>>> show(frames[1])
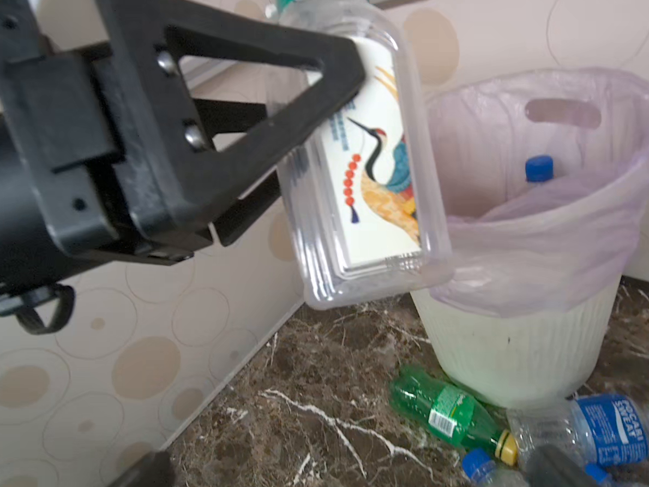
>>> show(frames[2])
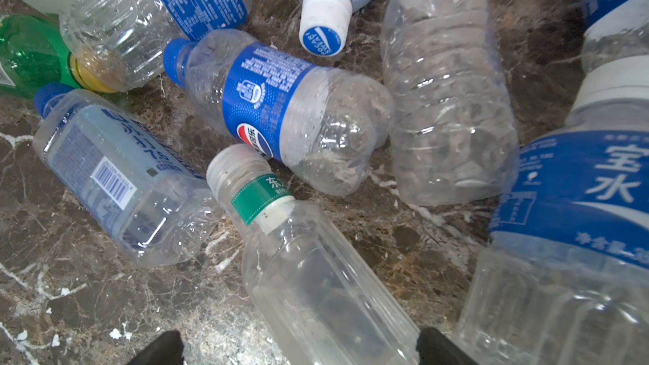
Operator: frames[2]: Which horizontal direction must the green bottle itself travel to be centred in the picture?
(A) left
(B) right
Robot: (B)
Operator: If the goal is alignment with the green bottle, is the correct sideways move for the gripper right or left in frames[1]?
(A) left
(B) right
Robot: (B)
